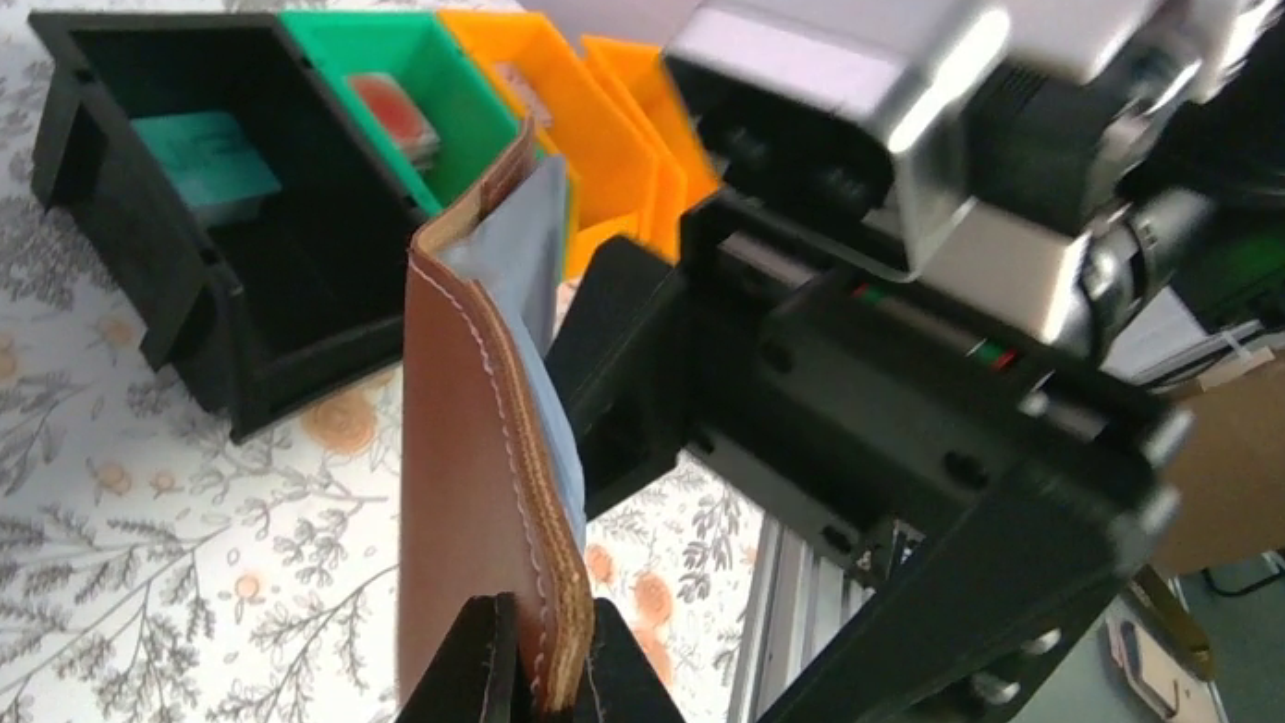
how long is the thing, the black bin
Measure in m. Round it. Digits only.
0.18
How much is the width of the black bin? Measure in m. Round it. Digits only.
0.13
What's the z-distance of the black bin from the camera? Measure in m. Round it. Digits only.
0.41
